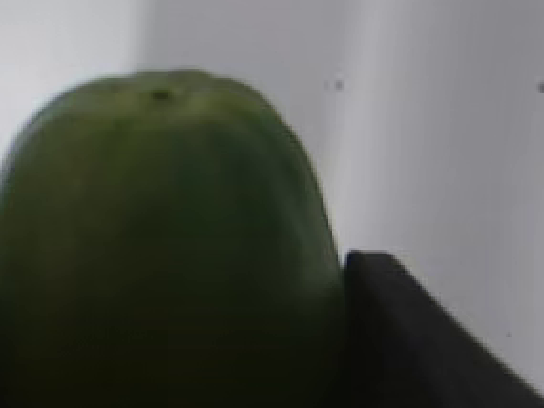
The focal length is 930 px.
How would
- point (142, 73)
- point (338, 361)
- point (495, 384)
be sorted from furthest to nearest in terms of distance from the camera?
1. point (142, 73)
2. point (338, 361)
3. point (495, 384)

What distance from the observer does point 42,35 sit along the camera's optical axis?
22.3 centimetres

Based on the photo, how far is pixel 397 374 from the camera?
0.096m

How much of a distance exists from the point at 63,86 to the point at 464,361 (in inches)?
6.10

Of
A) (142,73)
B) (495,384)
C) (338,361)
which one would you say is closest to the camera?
(495,384)

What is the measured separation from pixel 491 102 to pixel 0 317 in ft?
0.528

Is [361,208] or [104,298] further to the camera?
[361,208]

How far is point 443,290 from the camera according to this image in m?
0.247

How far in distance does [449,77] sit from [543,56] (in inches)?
0.88

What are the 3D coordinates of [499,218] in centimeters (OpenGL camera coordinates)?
(5.6, -0.3, -24.2)

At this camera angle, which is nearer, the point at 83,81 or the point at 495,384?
the point at 495,384

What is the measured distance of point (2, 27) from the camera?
8.72 inches

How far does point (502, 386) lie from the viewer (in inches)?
3.57

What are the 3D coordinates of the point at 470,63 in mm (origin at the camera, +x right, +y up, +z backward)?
(48, 34, -231)

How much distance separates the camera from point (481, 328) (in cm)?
25.0

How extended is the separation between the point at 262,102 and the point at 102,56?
4.1cm

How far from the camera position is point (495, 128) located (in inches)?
9.30

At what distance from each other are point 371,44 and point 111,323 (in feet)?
0.486

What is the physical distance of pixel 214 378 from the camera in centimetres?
9.9

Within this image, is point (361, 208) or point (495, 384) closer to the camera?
point (495, 384)

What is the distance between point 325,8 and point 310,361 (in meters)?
0.134

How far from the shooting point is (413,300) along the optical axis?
0.105m

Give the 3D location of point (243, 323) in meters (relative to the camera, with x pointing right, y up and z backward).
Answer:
(-0.003, -0.013, -0.101)
